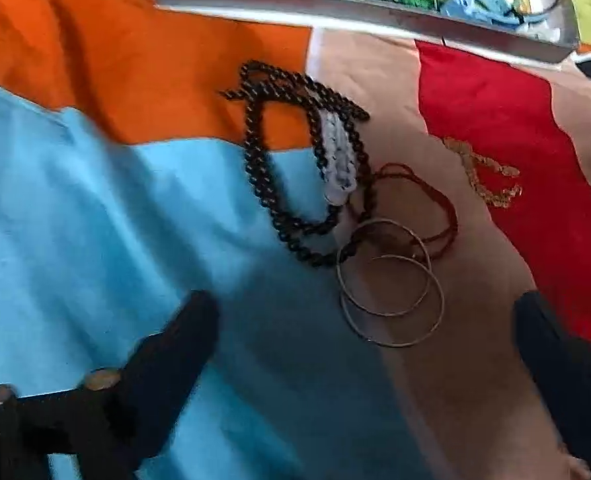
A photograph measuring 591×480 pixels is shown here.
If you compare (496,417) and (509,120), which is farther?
(509,120)

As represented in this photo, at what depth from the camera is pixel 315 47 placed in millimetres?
257

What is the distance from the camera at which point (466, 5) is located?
0.782ft

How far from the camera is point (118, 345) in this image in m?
0.137

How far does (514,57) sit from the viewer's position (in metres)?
0.274

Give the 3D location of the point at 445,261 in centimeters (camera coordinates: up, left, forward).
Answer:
(-1.1, -7.0, 18.2)

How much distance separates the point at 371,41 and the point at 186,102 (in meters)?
0.149

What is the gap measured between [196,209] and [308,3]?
16.9 cm

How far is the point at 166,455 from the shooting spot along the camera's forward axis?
12.4 cm

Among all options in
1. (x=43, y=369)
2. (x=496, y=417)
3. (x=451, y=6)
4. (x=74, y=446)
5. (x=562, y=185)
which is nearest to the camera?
(x=74, y=446)

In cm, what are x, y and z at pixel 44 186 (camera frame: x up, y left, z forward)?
(1.9, 11.2, 15.4)

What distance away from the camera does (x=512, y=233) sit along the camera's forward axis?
0.183m

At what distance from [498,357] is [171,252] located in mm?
143

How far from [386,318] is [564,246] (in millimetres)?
111

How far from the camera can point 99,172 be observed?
0.530 ft

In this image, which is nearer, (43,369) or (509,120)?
(43,369)

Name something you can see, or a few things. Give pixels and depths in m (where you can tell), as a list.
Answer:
- white bracelet (338, 162)
- cartoon-lined tray (361, 17): 0.254 m
- black bead necklace (288, 169)
- red cord (427, 202)
- gold chain (483, 176)

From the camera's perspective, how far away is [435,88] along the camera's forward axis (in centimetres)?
26.2
